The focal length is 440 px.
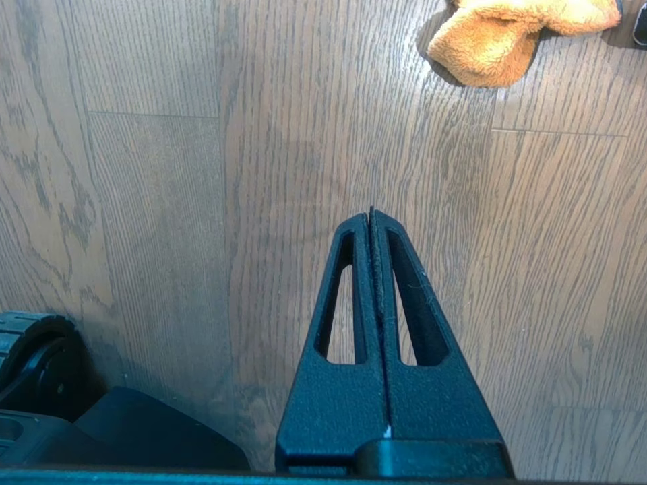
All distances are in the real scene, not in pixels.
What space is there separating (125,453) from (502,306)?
40.6 cm

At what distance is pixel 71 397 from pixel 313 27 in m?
0.458

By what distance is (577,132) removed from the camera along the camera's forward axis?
0.383 m

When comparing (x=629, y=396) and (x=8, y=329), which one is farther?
(x=629, y=396)

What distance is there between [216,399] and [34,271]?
0.246 meters

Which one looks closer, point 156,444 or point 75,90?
point 75,90

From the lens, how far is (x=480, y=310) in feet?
1.478

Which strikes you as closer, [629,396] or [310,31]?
[310,31]

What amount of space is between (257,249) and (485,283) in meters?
0.236

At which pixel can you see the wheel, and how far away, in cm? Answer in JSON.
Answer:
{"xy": [1, 353], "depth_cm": 39.1}

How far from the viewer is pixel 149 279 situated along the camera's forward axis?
46.7 cm

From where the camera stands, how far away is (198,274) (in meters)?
0.460

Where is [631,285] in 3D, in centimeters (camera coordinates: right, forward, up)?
(32.0, 43.9, -4.5)

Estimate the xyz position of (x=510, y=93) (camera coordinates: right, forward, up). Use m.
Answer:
(0.164, 0.375, 0.130)

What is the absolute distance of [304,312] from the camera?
0.468 meters

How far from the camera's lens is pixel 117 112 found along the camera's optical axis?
40.8 centimetres

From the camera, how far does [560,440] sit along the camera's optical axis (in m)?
0.514

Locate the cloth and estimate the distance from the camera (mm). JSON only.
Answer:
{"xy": [501, 31], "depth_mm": 300}

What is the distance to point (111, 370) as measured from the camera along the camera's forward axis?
0.515 meters
